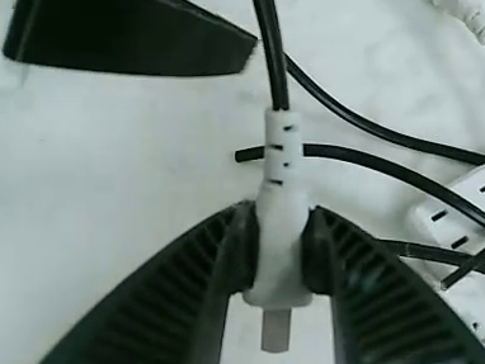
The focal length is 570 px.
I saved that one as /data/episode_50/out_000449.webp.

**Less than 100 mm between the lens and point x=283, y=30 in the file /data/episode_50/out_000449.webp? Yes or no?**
no

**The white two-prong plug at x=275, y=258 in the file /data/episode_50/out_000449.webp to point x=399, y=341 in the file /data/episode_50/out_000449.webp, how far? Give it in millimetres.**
44 mm

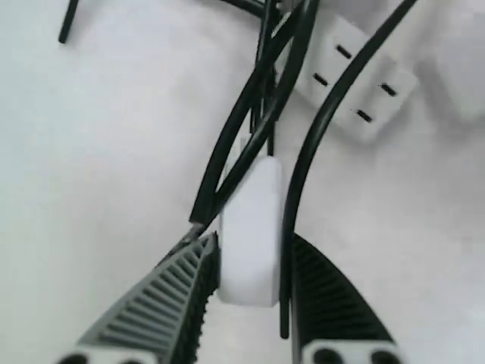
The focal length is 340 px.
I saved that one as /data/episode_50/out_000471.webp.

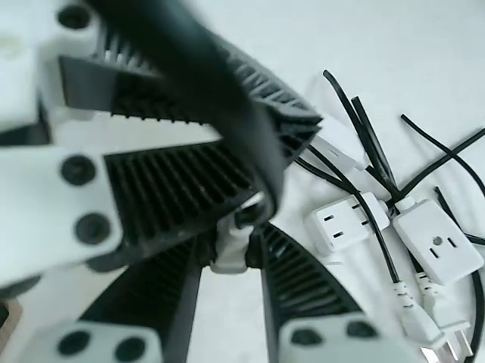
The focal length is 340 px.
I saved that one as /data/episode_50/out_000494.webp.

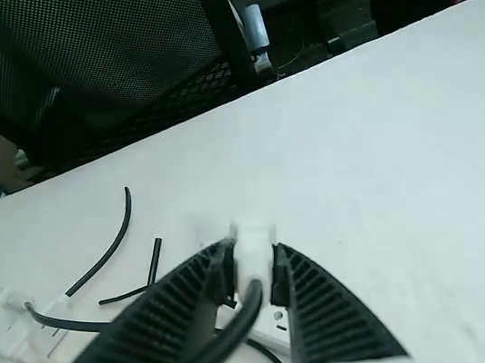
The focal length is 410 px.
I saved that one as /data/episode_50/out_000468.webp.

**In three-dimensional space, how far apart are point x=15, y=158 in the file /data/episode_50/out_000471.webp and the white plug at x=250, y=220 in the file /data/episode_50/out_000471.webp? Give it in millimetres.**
144 mm

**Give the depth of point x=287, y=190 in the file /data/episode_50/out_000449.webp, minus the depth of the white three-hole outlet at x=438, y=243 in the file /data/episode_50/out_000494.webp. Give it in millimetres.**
-84 mm

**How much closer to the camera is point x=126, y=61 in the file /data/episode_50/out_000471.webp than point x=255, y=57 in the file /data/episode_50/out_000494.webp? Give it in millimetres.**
140 mm

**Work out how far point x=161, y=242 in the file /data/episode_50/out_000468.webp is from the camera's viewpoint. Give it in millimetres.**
343 mm

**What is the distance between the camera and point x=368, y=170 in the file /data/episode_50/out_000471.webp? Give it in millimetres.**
157 mm

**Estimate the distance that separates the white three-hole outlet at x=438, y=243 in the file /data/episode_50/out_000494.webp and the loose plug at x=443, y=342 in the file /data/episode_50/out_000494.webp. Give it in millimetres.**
61 mm

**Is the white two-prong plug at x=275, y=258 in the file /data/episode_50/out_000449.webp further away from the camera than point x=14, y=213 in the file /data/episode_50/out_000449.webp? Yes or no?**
no

